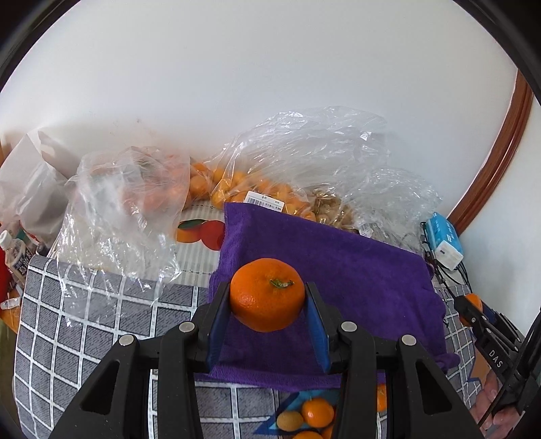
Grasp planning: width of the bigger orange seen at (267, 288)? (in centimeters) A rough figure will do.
About 4cm.
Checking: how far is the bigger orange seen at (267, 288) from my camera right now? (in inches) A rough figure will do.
About 4in.
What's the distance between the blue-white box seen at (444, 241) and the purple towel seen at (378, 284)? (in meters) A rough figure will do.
About 0.26m.
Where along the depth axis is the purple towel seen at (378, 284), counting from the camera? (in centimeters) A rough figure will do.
About 28cm.
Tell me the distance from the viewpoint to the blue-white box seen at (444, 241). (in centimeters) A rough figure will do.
About 35cm.
